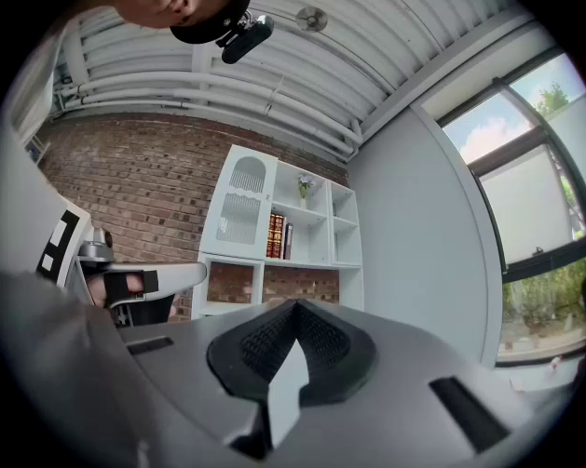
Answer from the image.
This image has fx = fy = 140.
Give me the range from the camera to the spot at <217, 152>. Answer: about 40.4 inches
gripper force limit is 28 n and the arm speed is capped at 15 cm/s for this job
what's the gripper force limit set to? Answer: 28 n
How far from the camera would you say the arched glazed door located at <241, 207> is? Answer: about 26.6 inches
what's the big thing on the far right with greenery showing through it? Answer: it's a window with a dark frame.
closer one? the spot at <241, 167> / the spot at <400, 191> Answer: the spot at <241, 167>
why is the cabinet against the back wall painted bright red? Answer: it isn't red, the cabinet is white.
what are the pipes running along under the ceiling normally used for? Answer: carrying water, air or wiring
